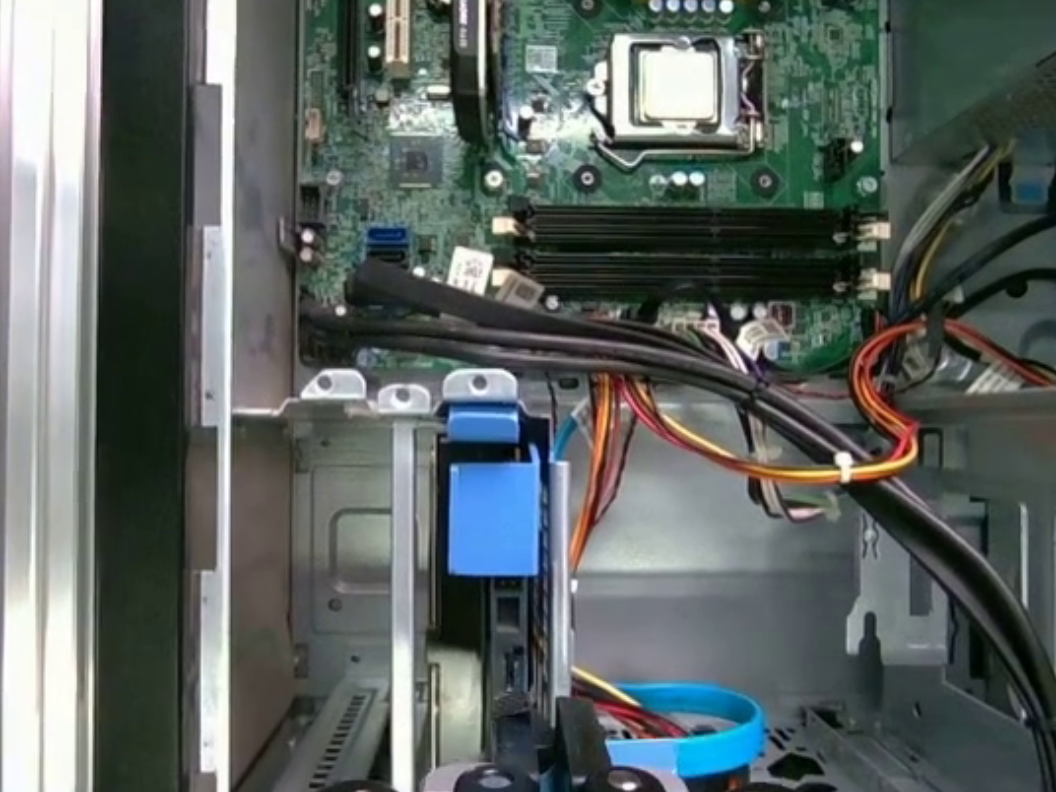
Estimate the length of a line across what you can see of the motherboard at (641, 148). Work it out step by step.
True size ≈ 24.4 cm
Edge pixels: (299, 143), (882, 153)
Apparent size = √((882 − 299)² + (153 − 143)²) = 583 px
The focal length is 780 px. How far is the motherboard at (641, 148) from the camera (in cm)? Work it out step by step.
Distance from the camera = focal length × true size ÷ apparent size = 780 × 24.4 ÷ 583 = 32.6 cm
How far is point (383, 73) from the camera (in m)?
0.320
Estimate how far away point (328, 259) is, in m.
0.319
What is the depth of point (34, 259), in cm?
33.7
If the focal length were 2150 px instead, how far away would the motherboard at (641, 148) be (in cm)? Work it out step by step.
Distance from the camera = focal length × true size ÷ apparent size = 2150 × 24.4 ÷ 583 = 90.0 cm
